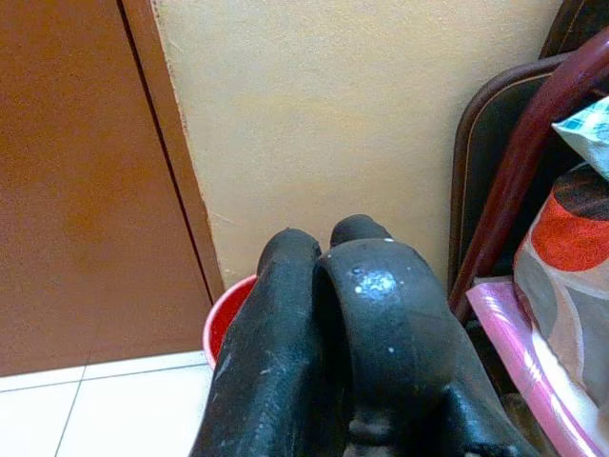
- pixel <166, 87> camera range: 0.518 meters
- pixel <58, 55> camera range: 0.480 meters
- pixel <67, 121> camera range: 0.534 meters
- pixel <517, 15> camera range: 0.502 meters
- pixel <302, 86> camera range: 0.534 meters
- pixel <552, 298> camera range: 0.501 meters
